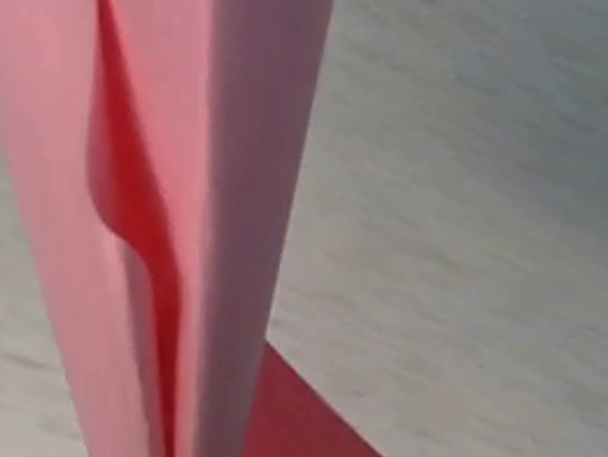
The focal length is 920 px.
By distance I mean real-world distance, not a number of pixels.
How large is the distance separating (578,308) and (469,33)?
8.4cm

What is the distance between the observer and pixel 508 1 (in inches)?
11.03

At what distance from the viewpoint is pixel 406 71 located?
27.8 cm

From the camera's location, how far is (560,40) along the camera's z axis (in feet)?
0.909

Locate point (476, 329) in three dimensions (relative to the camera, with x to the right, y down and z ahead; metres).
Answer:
(0.048, 0.029, 0.263)

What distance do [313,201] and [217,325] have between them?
0.192 m

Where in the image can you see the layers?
(192,134)

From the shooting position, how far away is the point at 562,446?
25.6cm

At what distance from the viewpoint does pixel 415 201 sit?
0.271 m

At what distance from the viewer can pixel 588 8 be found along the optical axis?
279 millimetres

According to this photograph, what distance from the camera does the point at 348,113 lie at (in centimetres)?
27.7

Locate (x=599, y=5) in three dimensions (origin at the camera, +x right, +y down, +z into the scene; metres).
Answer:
(0.081, -0.061, 0.278)

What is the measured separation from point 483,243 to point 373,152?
1.59 inches

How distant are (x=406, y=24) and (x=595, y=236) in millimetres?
81

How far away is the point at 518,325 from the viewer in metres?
0.263
